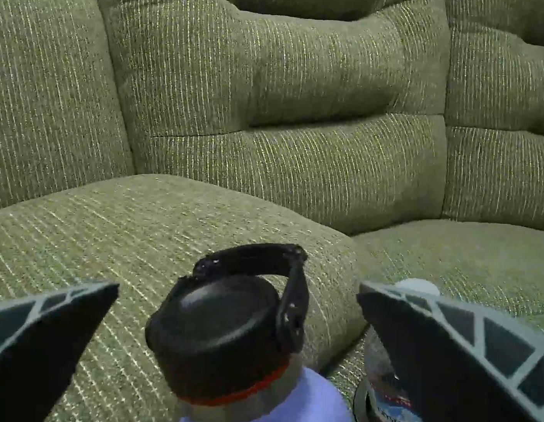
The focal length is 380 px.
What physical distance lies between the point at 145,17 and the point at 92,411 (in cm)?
52.4

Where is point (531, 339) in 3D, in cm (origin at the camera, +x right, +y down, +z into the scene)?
(5.2, 2.6, 7.3)

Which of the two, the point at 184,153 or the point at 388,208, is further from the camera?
the point at 388,208

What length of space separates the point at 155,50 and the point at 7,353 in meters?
0.538

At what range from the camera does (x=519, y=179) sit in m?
0.750

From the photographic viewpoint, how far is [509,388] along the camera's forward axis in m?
0.064

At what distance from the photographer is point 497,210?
2.550 feet

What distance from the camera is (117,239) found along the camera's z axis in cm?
29.4

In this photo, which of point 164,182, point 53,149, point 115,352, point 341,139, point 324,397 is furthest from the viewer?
point 341,139

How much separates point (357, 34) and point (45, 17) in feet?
1.726

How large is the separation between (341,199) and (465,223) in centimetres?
31.0

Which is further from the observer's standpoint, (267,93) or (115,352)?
(267,93)

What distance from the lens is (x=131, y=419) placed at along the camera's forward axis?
0.173 metres

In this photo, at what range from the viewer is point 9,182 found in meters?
0.440

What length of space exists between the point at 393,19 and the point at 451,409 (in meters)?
0.782

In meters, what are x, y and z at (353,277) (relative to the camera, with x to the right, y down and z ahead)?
(0.068, 0.056, 0.318)

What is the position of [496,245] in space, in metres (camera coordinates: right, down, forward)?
(0.393, 0.063, 0.652)

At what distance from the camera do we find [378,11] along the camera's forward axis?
0.721 m

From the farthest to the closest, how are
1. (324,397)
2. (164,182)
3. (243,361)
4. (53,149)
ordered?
(53,149)
(164,182)
(324,397)
(243,361)

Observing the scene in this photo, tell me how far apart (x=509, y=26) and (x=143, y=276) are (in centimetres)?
89.1

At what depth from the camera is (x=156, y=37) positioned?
515 millimetres

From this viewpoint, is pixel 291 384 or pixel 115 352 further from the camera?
pixel 115 352

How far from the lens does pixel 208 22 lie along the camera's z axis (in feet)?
1.730
